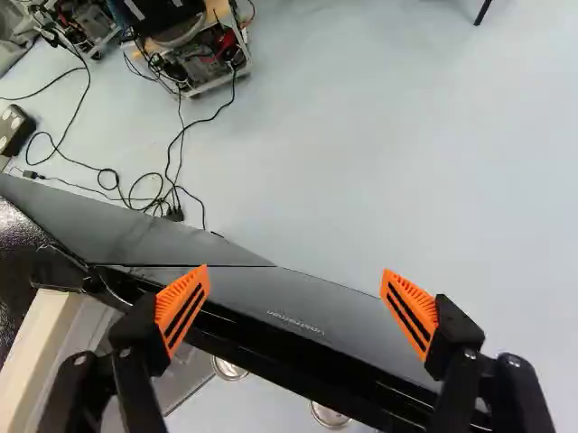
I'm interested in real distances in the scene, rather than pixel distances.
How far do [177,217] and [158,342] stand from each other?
1.207 metres

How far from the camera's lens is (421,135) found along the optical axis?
3.331ft

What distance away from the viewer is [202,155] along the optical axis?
4.056 feet

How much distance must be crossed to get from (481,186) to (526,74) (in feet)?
1.993

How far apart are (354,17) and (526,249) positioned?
145.5 cm

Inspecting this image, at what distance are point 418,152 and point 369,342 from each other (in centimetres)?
101.0

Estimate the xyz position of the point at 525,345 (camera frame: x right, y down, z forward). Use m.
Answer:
(0.863, 0.456, 0.785)

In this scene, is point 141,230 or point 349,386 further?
point 141,230

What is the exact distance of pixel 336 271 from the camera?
3.212 feet

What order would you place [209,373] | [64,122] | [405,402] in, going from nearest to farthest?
[405,402]
[209,373]
[64,122]

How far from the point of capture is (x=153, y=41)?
90.3cm

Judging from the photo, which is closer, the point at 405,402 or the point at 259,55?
the point at 405,402

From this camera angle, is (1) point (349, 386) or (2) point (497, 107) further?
(2) point (497, 107)

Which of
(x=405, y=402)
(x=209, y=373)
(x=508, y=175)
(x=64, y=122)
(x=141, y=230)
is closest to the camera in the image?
(x=405, y=402)

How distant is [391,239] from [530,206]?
574 millimetres

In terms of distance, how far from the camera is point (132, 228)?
455 millimetres

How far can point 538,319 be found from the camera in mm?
794

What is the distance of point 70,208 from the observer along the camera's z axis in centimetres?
38.8

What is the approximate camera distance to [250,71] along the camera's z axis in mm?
1275

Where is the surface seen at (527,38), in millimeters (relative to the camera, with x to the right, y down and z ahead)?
(1134, -923, 990)

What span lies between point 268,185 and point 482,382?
3.574 feet

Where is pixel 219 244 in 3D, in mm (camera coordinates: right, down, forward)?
(-294, 69, 814)

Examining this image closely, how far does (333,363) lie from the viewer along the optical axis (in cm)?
19.2
